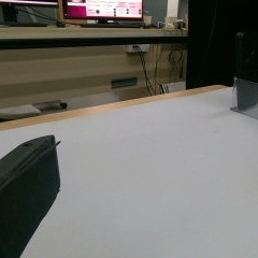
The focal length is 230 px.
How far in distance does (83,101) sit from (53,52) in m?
0.933

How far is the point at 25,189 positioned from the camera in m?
0.070

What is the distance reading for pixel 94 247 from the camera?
0.206m

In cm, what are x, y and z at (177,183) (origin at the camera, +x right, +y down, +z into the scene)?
(5.9, 6.7, 28.4)

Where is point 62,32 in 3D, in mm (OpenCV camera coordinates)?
(-380, -557, 1376)

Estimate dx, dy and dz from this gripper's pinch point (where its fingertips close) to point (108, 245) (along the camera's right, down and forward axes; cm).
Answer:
(-3.6, 9.6, 9.5)

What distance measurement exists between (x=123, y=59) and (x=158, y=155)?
55.06 inches

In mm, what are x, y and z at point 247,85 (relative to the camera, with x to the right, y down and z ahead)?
(248, -91, 469)

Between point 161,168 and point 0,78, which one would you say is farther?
point 0,78

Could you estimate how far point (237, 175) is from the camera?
0.295 m

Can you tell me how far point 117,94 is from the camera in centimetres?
182.6

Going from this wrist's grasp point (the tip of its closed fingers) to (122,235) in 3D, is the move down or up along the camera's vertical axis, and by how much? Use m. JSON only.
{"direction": "down", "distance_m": 0.091}

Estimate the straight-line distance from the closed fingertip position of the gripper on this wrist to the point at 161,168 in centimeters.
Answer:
21.0

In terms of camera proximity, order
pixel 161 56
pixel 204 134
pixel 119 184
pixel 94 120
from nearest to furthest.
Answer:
1. pixel 119 184
2. pixel 204 134
3. pixel 94 120
4. pixel 161 56

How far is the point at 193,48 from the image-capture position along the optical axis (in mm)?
1552

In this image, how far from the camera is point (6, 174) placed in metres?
0.065

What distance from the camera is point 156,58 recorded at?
69.36 inches

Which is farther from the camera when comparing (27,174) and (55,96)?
(55,96)

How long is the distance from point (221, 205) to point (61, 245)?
166 mm

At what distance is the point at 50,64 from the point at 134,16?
84.6 cm

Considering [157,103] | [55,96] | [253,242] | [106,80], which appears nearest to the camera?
[253,242]

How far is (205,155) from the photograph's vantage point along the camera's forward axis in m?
0.342

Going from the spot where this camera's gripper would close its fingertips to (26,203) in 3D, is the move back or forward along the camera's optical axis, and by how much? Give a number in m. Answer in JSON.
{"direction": "back", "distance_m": 0.041}

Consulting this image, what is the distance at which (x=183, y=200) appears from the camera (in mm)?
257

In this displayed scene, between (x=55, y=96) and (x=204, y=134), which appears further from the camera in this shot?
(x=55, y=96)

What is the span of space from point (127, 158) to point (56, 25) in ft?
4.811

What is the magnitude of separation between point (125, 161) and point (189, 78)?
146.3 centimetres
